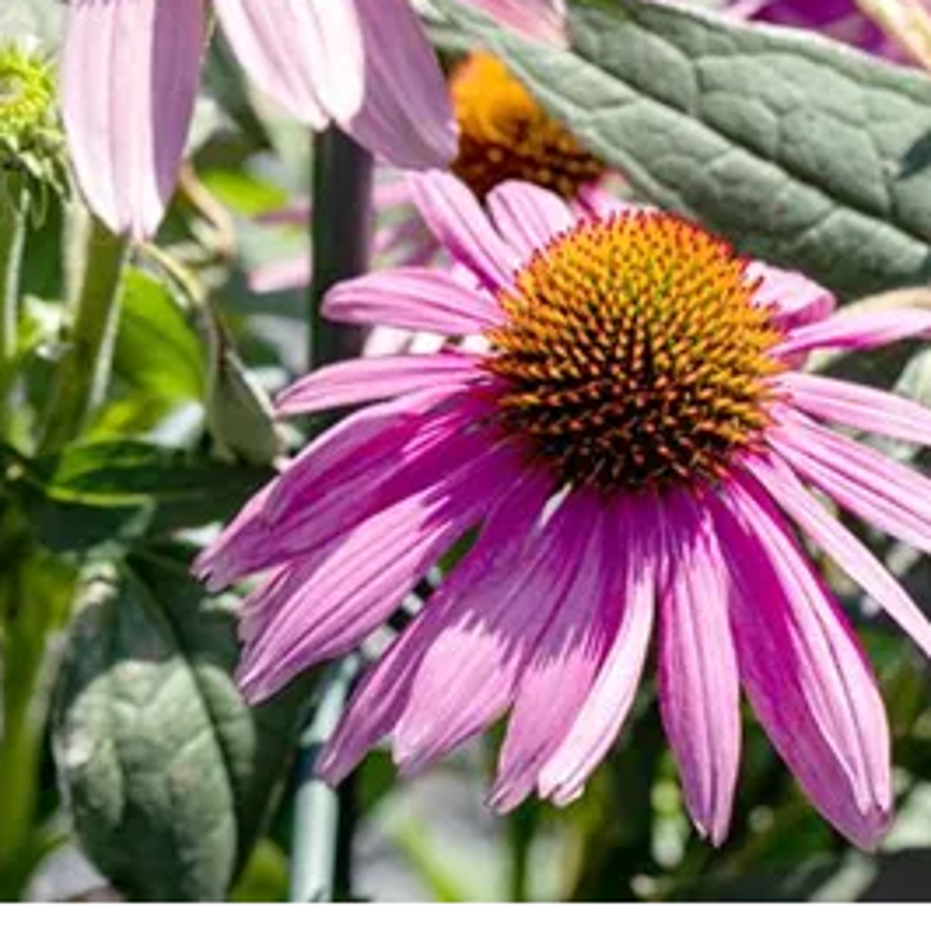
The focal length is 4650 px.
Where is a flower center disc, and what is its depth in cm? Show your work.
Pixel: (635, 355)
Edges: (519, 278), (757, 435)
Size in the image = √((757 - 519)² + (435 - 278)²) = 285 px
Actual size ≈ 3.3 cm
Distance = focal length · actual size / size in the image = 4650 · 3.3 / 285 = 53.8 cm
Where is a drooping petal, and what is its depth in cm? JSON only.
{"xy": [134, 43], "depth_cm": 48.3}
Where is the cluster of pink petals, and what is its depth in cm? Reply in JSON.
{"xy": [589, 551], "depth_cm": 51.9}
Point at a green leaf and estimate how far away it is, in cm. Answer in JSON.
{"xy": [876, 166], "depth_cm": 58.7}
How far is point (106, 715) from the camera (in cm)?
57.3
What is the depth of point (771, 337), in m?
0.538
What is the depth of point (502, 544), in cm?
51.8
